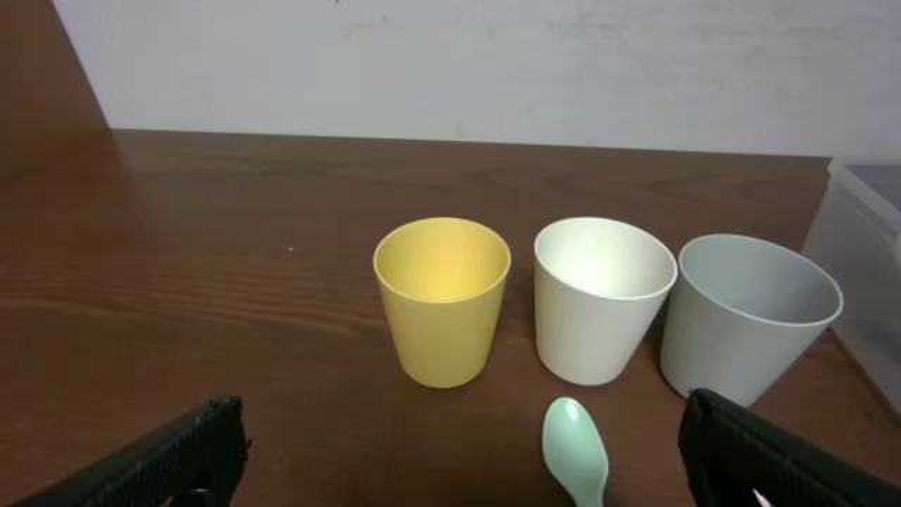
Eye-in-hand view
The yellow cup sits 293 millimeters from the camera.
The longest side of the yellow cup is approximately 100 millimeters.
To grasp the yellow cup, the gripper must open about 66 millimeters.
